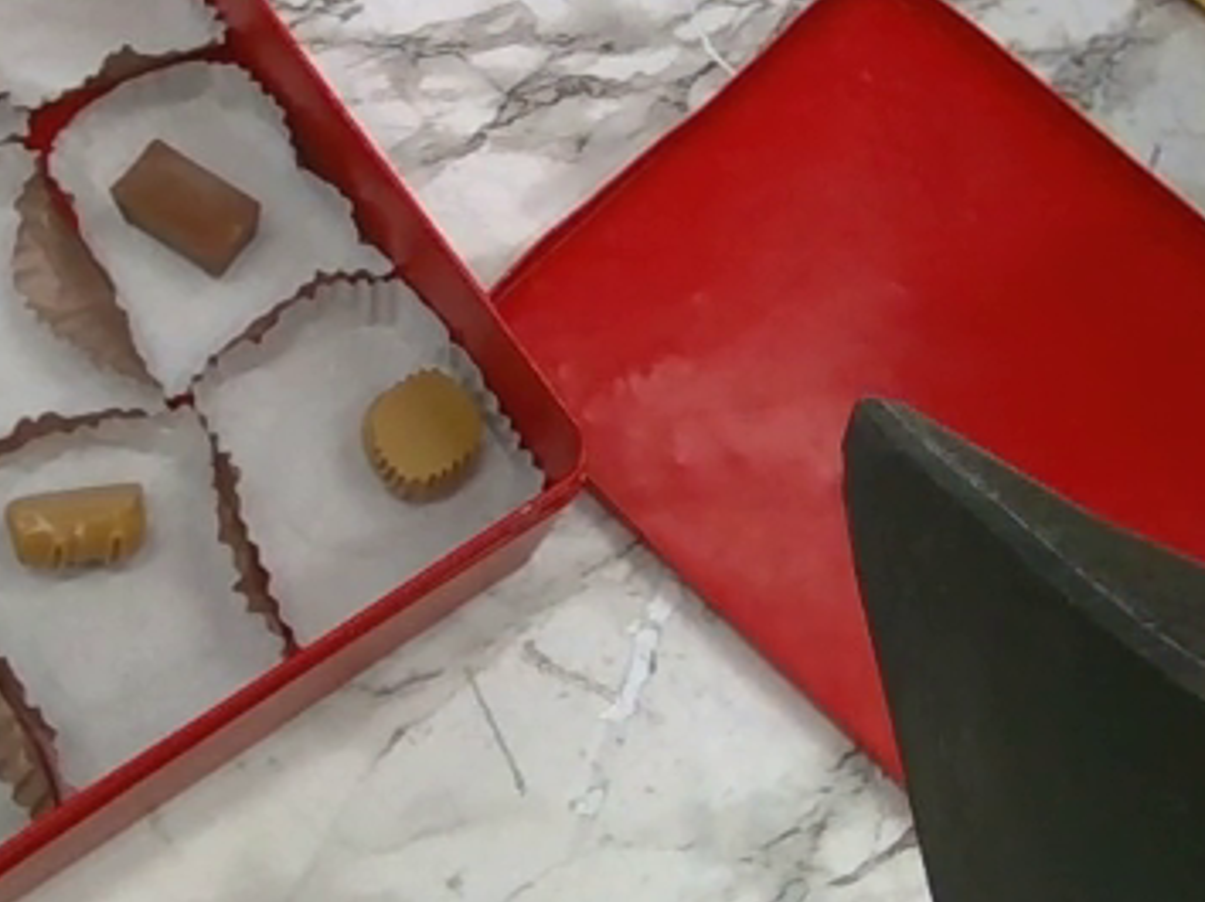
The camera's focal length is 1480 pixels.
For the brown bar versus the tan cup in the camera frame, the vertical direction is up.
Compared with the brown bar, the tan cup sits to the right in the photo.
